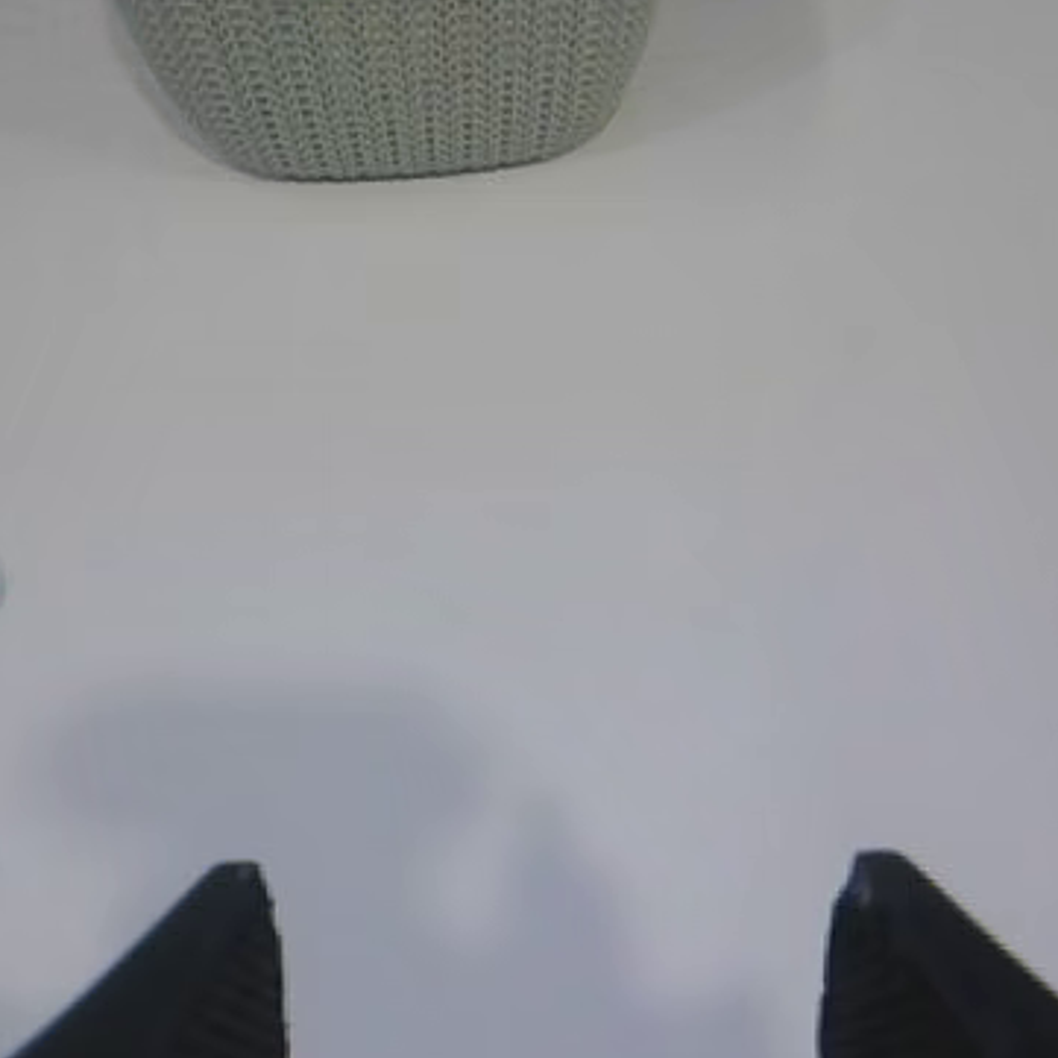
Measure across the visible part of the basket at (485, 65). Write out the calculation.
Physical size: about 12.6 cm
Opposite edges: (150, 65), (634, 65)
Apparent size = 634 - 150 = 484 px
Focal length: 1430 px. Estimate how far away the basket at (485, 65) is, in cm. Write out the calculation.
Depth = focal length * physical size / apparent size = 1430 * 12.6 / 484 = 37.2 cm
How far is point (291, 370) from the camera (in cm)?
37.8
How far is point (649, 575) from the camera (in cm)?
35.1
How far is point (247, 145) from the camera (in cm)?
39.0
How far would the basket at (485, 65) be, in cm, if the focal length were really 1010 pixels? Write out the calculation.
Depth = focal length * physical size / apparent size = 1010 * 12.6 / 484 = 26.3 cm
